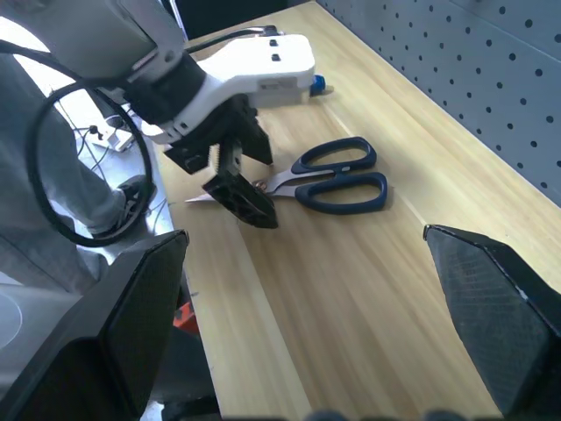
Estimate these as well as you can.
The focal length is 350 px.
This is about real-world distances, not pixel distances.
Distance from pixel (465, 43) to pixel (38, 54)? 13.1 in
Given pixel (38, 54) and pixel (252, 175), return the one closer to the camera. pixel (38, 54)
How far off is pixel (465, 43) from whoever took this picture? 12.1 in
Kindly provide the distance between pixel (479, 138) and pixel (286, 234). 8.5 in
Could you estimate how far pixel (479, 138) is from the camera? 13.3 in
